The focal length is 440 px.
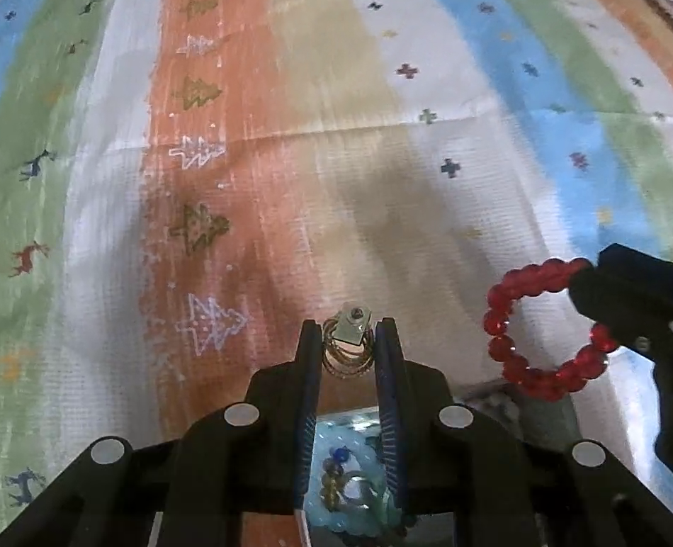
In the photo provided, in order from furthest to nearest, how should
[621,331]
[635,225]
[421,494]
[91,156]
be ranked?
[635,225], [91,156], [621,331], [421,494]

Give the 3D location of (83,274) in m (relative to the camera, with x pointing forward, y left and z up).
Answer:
(0.256, 0.169, -0.004)

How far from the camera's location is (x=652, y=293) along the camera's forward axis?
10.9 cm

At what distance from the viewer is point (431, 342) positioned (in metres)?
0.265

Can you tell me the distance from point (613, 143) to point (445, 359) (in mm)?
293

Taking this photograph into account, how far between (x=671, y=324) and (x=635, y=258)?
0.115 feet

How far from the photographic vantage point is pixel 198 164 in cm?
30.0

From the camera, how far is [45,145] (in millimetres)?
294

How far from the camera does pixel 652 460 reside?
22.6 centimetres

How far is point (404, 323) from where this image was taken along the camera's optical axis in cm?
26.9

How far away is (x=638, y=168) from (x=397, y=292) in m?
0.295

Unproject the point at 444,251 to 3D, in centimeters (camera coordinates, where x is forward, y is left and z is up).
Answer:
(29.2, -7.4, 1.5)

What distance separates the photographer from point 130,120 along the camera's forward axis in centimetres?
31.1

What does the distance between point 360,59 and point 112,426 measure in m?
0.355

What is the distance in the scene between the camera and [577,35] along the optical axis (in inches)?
17.27

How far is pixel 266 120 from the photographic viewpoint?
325mm

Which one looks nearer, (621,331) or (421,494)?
(421,494)

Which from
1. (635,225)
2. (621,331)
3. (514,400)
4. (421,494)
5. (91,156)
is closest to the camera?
(421,494)

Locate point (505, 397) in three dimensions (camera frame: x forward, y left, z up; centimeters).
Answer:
(24.9, -10.4, -7.9)

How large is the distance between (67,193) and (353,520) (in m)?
0.293

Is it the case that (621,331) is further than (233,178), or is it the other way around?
(233,178)

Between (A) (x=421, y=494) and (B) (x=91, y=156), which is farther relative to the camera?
(B) (x=91, y=156)

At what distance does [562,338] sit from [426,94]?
9.14 inches
